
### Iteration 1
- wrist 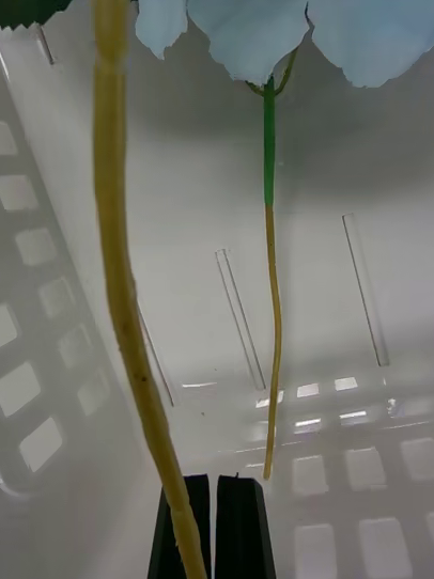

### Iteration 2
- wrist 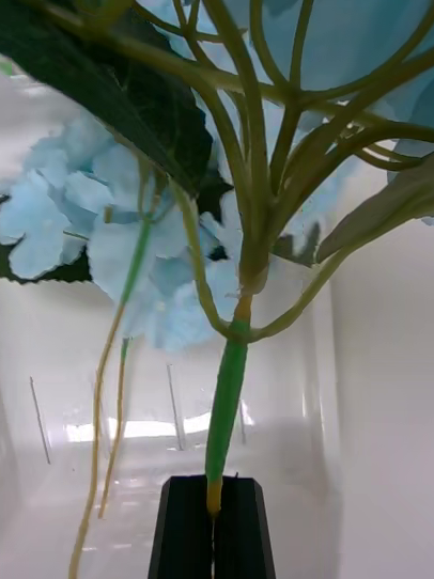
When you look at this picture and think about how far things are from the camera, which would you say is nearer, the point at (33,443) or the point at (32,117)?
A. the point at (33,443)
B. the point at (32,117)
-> B
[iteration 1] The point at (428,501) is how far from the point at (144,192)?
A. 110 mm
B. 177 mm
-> B
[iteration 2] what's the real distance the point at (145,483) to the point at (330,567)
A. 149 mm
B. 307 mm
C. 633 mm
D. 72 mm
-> A
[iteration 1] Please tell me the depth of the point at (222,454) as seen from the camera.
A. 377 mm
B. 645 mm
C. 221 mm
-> C
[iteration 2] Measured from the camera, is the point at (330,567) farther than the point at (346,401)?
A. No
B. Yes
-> A
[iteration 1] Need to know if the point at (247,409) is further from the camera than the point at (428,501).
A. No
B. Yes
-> B
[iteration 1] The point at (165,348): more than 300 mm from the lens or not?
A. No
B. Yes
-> A
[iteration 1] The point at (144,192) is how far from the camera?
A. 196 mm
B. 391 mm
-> A
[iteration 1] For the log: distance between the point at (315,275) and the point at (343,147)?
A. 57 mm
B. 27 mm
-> A
